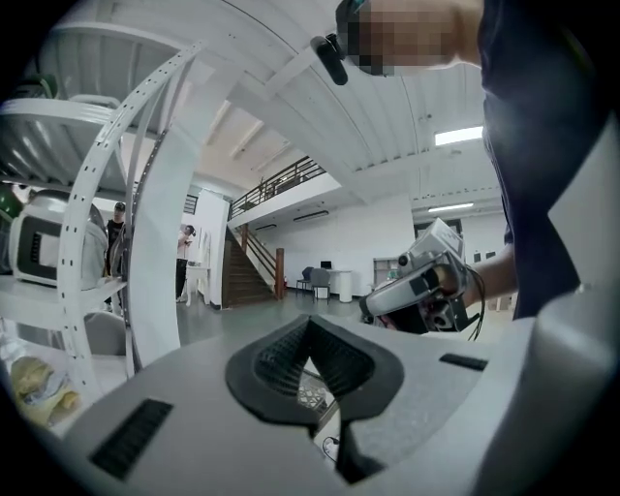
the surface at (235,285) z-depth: 306 centimeters
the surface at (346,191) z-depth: 284 centimeters
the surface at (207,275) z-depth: 254 centimeters
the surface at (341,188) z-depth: 272 centimeters
